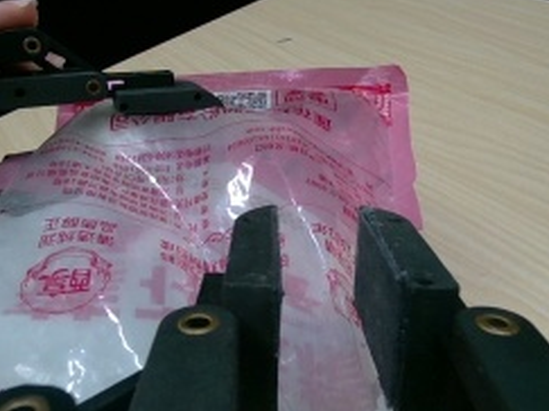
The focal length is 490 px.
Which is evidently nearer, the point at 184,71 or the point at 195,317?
the point at 195,317

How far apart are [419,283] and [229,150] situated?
0.11 meters

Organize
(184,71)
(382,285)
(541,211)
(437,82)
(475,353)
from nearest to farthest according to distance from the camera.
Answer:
(475,353) < (382,285) < (541,211) < (437,82) < (184,71)

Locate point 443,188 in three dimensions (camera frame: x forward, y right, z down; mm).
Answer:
(318, 110, -11)

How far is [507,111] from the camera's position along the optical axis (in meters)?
0.37

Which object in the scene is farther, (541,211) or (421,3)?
(421,3)

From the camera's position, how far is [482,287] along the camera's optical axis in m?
0.26

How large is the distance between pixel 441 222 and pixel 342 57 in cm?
22.4

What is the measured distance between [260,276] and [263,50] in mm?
450

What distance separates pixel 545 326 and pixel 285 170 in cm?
16.0

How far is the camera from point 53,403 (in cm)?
5.8

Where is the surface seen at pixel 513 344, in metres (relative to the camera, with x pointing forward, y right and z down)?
(0.065, 0.032, 0.019)

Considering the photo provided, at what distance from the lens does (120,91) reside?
172mm

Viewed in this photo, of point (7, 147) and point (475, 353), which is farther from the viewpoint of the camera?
point (7, 147)

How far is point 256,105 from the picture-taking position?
0.19m

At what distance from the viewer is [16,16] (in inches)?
6.15

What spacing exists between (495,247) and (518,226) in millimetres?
22

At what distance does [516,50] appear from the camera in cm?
42.5

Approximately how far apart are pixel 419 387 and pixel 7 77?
15.1cm

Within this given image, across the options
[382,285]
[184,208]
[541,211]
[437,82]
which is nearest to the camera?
[382,285]

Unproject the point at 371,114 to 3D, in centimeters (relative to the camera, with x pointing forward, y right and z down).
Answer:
(20.8, 4.1, -3.9)

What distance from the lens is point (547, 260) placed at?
0.871 ft

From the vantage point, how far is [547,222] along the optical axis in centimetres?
28.5
